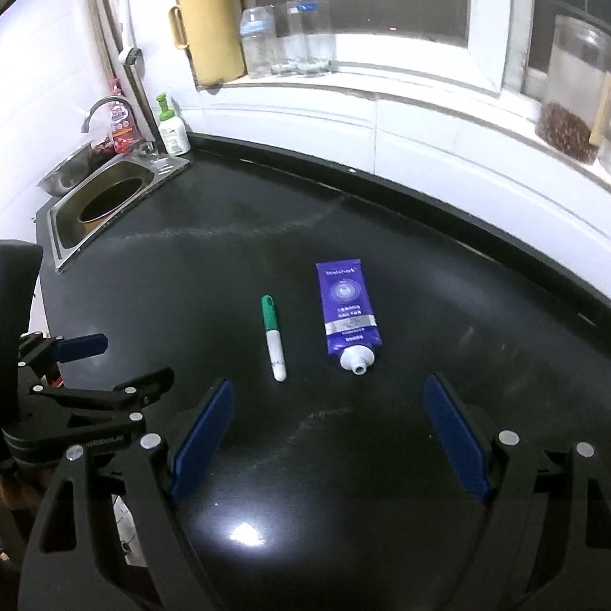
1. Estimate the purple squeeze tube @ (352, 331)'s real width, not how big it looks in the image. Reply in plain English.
To grasp the purple squeeze tube @ (352, 331), the gripper must open about 5.0 centimetres.
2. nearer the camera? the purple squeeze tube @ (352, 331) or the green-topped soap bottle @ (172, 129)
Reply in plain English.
The nearer to the camera, of the purple squeeze tube @ (352, 331) and the green-topped soap bottle @ (172, 129), is the purple squeeze tube.
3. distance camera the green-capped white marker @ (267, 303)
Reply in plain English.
From where the picture was taken, the green-capped white marker @ (267, 303) is about 31.6 centimetres away.
